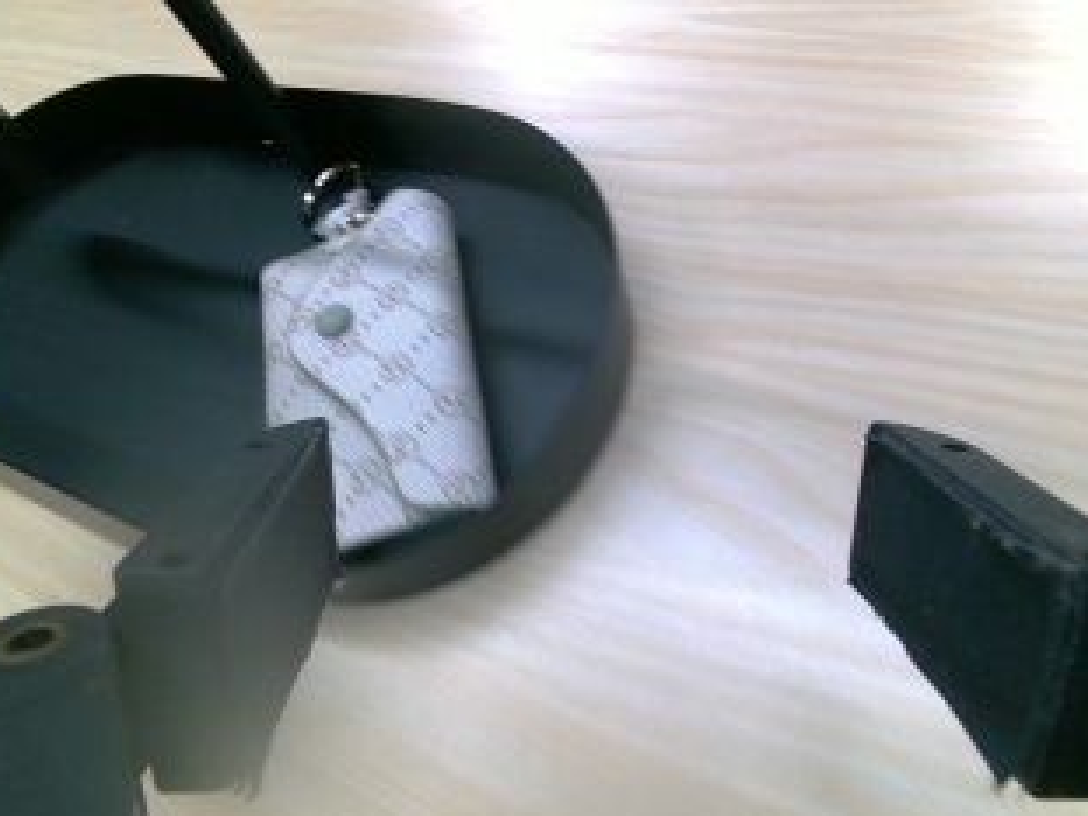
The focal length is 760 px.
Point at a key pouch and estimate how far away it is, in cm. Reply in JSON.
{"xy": [383, 351], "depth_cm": 20.3}
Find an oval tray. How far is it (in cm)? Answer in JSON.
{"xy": [15, 334], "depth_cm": 29.3}
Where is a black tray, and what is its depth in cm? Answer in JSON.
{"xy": [582, 439], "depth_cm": 18.9}
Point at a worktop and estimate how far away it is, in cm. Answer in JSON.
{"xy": [872, 229], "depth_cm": 21.2}
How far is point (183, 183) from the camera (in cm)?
30.4
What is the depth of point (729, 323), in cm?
21.0
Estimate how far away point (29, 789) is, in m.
0.048
